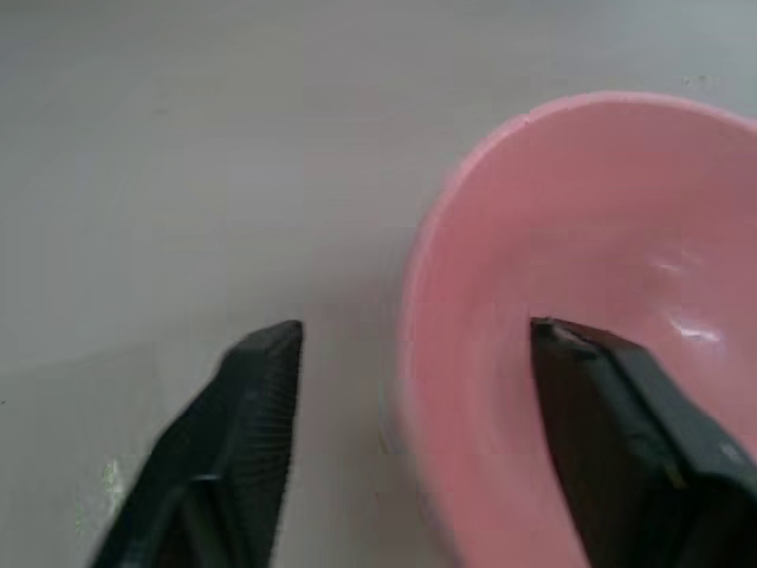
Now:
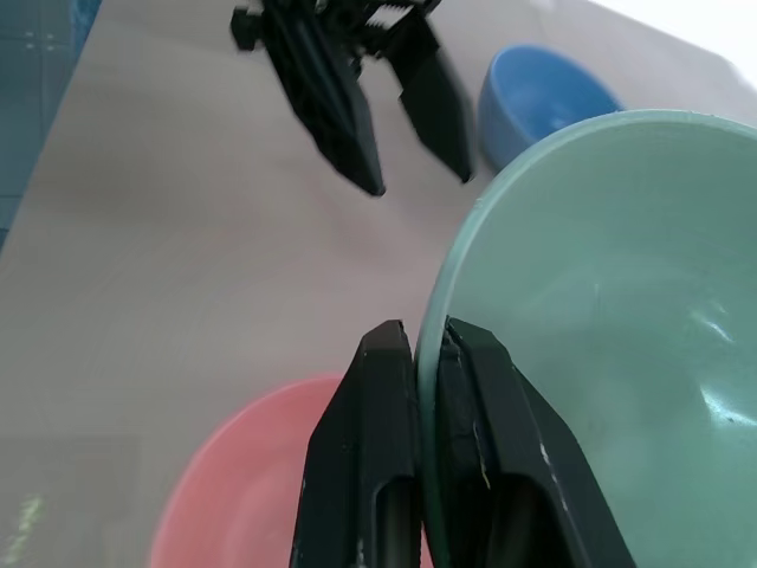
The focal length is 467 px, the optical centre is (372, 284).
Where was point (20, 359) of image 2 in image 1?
out of view
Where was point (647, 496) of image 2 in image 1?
out of view
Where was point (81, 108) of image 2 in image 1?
out of view
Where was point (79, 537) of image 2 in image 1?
[106, 512]
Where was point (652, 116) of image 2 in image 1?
moved
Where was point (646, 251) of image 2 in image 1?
out of view
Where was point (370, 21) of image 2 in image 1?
out of view
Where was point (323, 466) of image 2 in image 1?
on the gripper
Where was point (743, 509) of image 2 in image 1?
out of view
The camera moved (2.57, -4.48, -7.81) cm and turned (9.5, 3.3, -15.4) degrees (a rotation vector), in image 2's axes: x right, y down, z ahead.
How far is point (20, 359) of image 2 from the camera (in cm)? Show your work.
Match in image 1: out of view, so can't triangulate
Estimated depth: about 19.8 cm
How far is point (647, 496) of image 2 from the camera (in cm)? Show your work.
Match in image 1: out of view, so can't triangulate
Estimated depth: about 12.1 cm
